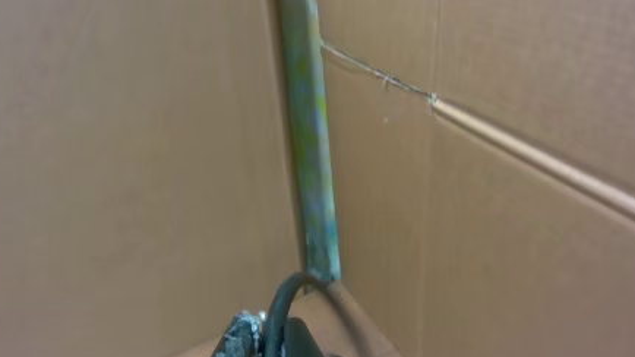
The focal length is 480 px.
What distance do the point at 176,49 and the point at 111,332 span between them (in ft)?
1.413

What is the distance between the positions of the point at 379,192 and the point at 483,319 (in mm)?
193

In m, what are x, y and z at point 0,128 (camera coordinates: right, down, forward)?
(-0.345, -0.055, 0.486)

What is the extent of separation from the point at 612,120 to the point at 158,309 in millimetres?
629

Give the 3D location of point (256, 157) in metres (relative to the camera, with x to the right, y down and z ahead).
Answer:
(-0.087, -0.030, 0.667)

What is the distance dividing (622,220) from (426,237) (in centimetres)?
24.4

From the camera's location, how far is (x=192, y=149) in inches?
24.10

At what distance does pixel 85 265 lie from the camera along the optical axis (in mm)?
614

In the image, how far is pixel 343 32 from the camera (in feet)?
1.837

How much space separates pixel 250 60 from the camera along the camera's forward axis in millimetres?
594

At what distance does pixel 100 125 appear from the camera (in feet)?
1.764

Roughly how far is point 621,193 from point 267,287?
58.1 cm

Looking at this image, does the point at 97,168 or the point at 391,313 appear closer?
the point at 97,168

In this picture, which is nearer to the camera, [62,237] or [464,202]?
[464,202]

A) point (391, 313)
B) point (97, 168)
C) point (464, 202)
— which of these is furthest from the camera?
point (391, 313)

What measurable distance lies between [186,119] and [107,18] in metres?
0.152

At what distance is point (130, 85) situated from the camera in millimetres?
534

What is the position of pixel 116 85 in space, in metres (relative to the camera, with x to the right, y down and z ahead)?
(-0.232, -0.107, 0.526)

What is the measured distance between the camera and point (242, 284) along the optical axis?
766 mm

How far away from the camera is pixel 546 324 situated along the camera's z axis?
42.2cm

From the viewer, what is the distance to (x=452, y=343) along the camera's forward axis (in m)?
0.580

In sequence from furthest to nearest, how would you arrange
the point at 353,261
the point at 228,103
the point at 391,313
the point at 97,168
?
the point at 353,261
the point at 391,313
the point at 228,103
the point at 97,168
